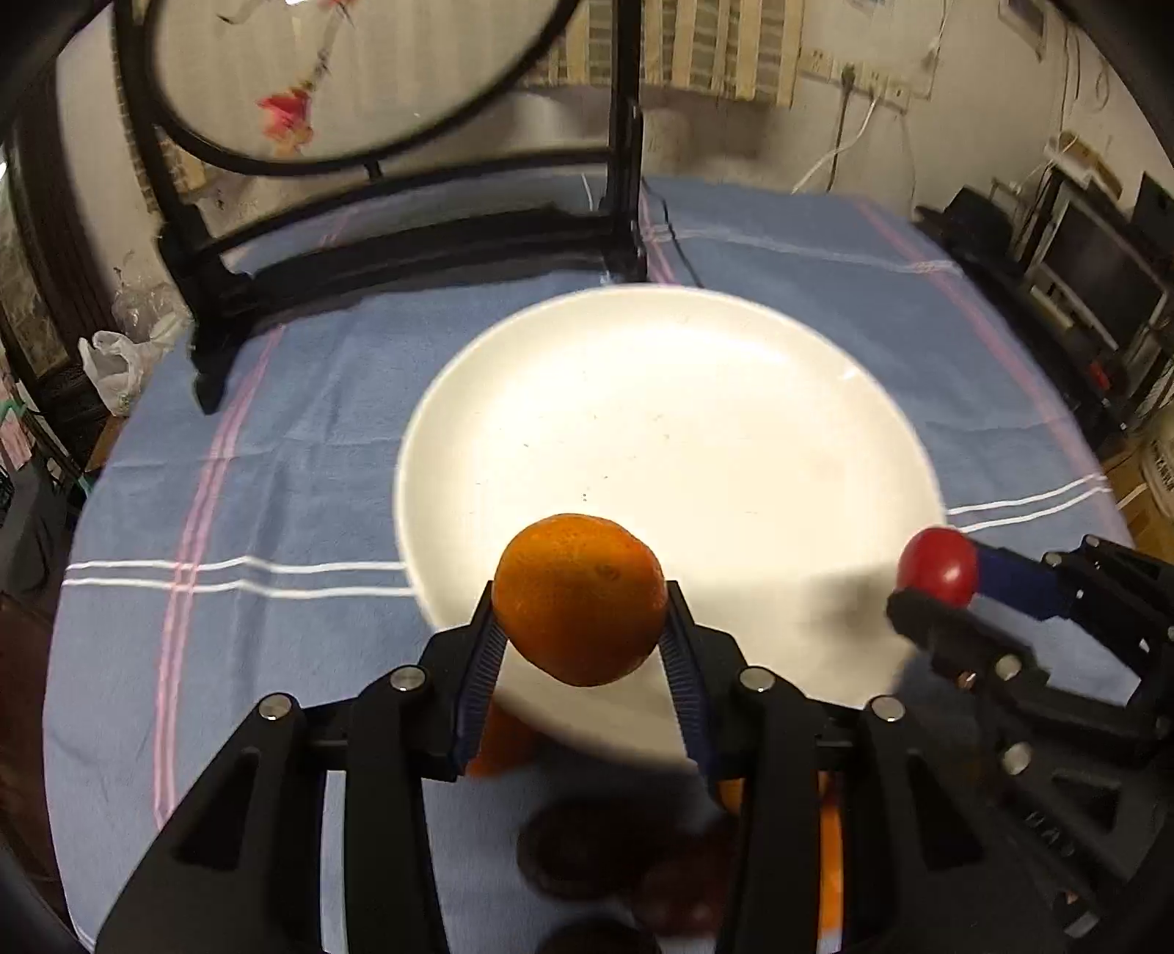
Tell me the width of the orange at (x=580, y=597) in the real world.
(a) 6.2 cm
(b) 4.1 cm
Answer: (b) 4.1 cm
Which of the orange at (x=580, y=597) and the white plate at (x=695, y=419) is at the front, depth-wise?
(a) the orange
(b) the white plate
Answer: (a) the orange
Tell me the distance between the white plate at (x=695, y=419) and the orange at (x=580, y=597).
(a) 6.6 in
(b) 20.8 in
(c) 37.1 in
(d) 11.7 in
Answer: (a) 6.6 in
